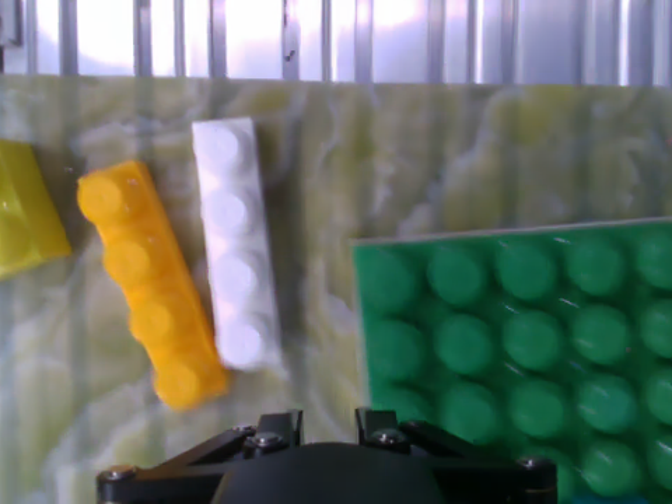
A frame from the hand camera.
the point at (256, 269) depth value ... 317 millimetres.
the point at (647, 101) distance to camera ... 345 millimetres.
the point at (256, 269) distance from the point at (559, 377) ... 154 millimetres.
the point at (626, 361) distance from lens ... 296 millimetres.
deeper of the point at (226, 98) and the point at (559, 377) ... The point at (226, 98).
